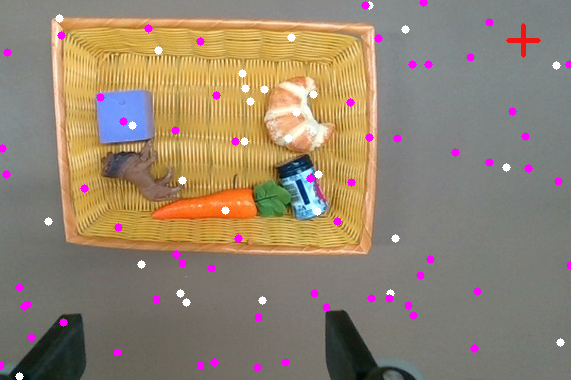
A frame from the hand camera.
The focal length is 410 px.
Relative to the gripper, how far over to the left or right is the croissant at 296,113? The off-center distance of the croissant at 296,113 from the gripper centerline is 9.3 centimetres to the right.
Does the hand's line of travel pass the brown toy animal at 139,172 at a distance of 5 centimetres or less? no
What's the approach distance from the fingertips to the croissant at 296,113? Looking down the gripper's axis, the fingertips are behind the croissant at 296,113 by 36.5 centimetres.
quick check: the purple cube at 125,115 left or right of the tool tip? Horizontally, the purple cube at 125,115 is offset from the gripper to the left.
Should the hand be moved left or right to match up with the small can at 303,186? With respect to the fingers, the small can at 303,186 is located on the right.
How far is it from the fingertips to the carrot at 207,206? Distance from the fingertips to the carrot at 207,206: 38.6 centimetres.
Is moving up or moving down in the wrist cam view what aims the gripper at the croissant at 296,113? To point straight at the croissant at 296,113, the robot's hand shifts in its camera picture up.
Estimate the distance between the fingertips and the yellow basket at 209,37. The Euclidean distance from the gripper fingertips to the yellow basket at 209,37 is 40.8 centimetres.
